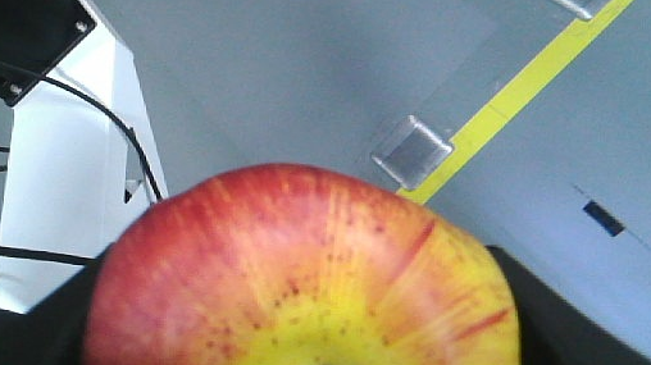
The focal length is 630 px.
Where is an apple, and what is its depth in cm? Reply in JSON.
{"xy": [288, 311], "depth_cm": 8.7}
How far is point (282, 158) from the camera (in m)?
1.345
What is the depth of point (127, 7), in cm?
177.1
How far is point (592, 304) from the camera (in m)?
0.968
